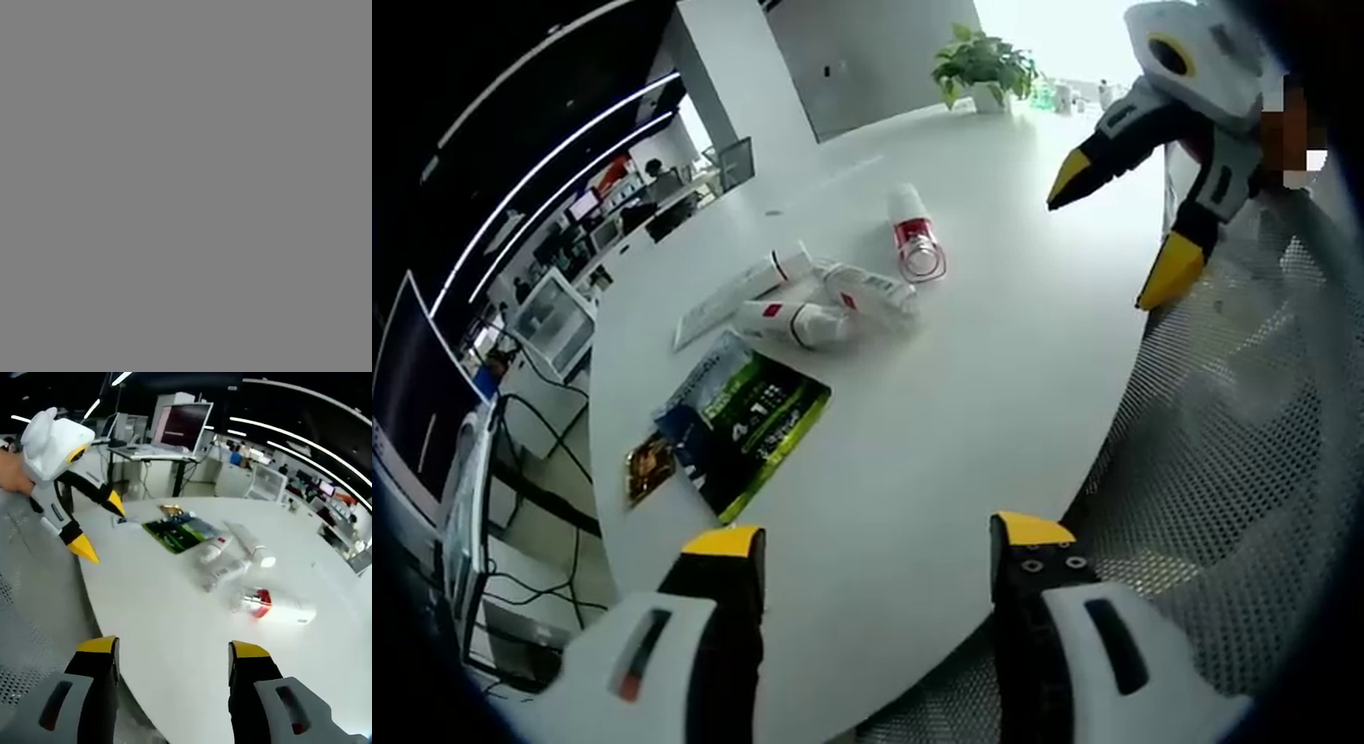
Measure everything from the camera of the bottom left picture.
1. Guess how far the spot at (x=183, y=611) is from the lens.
8.3 inches
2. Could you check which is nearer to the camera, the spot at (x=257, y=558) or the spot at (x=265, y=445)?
the spot at (x=257, y=558)
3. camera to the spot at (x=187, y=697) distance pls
5.0 inches
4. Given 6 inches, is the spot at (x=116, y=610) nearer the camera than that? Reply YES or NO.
NO
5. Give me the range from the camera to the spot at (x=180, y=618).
7.9 inches
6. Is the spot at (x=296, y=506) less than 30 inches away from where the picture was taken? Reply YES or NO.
NO
